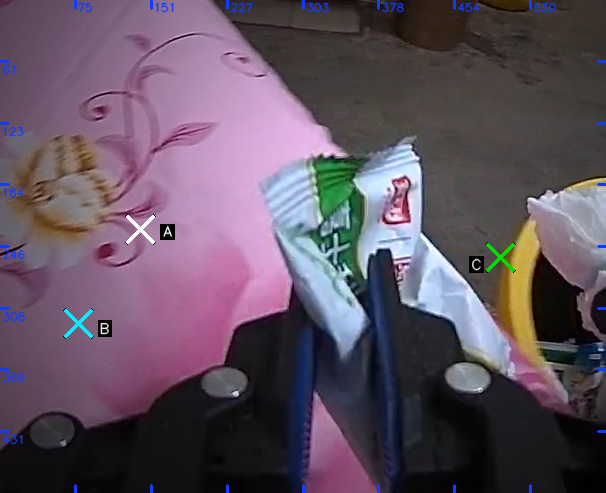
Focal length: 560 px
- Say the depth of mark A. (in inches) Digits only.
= 11.4
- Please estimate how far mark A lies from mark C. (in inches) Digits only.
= 32.1
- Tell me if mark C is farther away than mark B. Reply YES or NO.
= YES
